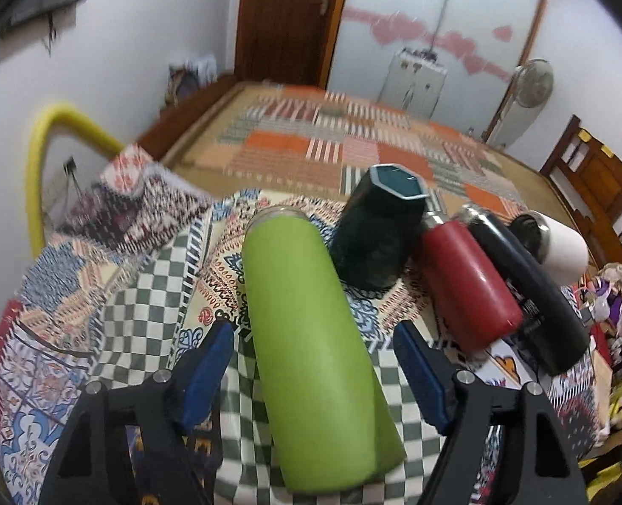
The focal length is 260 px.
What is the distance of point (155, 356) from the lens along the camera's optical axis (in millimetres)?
176

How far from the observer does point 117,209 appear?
0.362m

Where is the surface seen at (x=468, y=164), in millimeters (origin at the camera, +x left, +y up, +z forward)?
(-631, 357, 863)

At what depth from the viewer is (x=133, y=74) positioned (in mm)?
885

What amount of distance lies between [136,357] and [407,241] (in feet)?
0.785

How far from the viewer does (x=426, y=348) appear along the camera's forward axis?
3.47 inches

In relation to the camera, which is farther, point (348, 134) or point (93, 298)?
point (348, 134)

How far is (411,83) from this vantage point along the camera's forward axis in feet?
4.272

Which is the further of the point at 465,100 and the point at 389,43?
the point at 465,100

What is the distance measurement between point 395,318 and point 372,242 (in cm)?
6.7

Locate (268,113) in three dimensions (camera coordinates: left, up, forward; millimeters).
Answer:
(154, 496, 830)

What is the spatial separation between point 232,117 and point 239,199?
686 mm

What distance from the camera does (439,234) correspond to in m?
0.195

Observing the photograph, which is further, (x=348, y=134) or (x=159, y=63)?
(x=159, y=63)

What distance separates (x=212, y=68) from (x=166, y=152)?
125.2 cm

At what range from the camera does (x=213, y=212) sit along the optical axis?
10.21 inches

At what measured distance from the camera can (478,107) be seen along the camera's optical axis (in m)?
1.593

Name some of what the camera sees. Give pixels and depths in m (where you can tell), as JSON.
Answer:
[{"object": "dark teal faceted cup", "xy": [381, 237], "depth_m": 0.181}, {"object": "black cup", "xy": [529, 295], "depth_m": 0.173}, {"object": "white cup", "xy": [564, 245]}, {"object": "green cup", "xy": [313, 343], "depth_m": 0.119}, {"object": "red cup", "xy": [466, 279], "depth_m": 0.171}, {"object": "yellow foam arch", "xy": [37, 152]}]
